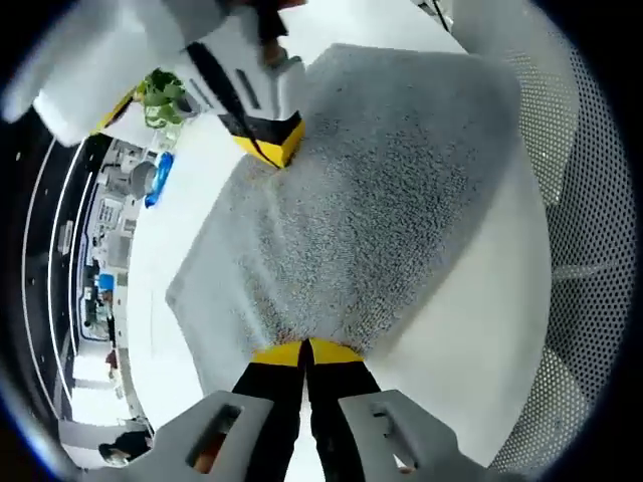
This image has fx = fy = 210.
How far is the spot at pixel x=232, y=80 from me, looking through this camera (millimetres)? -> Approx. 73 millimetres.
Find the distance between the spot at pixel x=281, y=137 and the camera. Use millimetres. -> Approx. 114 millimetres.
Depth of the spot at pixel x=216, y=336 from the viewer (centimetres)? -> Approx. 16.1 centimetres.
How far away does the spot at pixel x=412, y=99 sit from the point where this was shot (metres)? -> Approx. 0.099 metres.
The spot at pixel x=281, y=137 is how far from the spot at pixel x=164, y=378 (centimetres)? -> Approx. 46.5 centimetres.
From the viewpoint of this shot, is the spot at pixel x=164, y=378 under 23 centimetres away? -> No.
